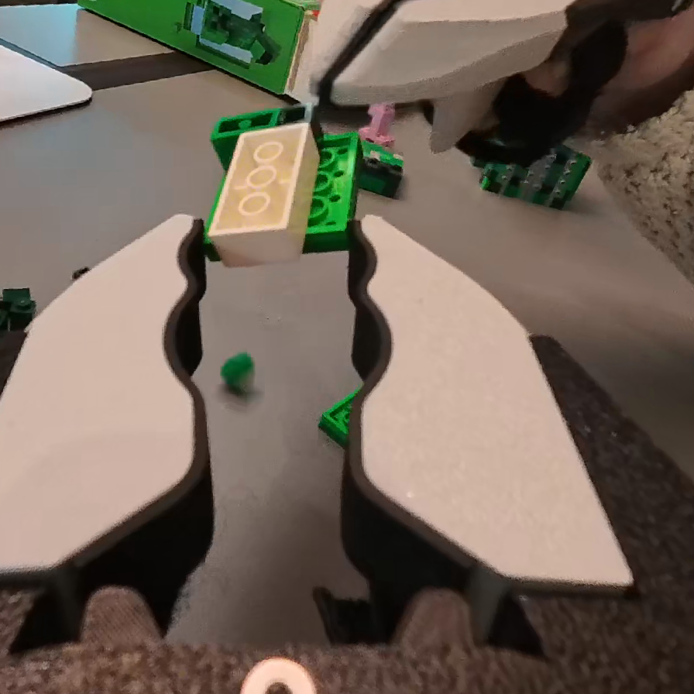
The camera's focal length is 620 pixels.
How far does the cream brick seen at (262, 190) lie from the point of view of this shot? Answer: roughly 121 mm
How far does the part-built model seen at (321, 199) lie from the point of view of this shot? Answer: roughly 128 mm
How far does the spot at (238, 77) lie from the point of view of this shot? Answer: roughly 524 mm
